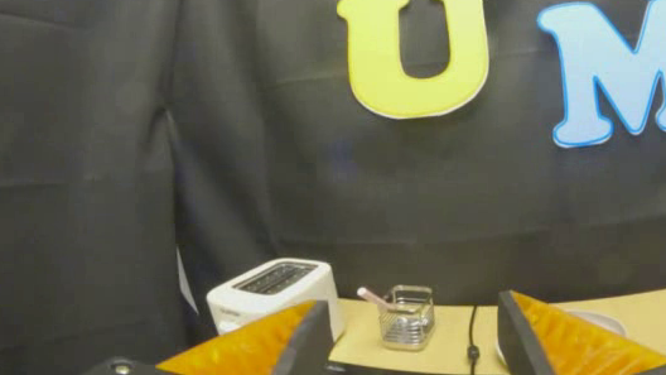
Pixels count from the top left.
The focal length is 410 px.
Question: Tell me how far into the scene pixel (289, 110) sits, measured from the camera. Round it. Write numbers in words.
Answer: Ninety-two centimetres

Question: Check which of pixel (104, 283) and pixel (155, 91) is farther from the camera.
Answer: Pixel (155, 91)

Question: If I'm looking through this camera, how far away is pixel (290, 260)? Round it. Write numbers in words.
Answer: Seventy-seven centimetres

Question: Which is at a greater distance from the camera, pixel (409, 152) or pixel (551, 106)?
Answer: Pixel (409, 152)

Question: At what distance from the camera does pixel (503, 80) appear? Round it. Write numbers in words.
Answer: Seventy-one centimetres

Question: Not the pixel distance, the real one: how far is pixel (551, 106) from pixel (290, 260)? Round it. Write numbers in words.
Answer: Sixty-one centimetres

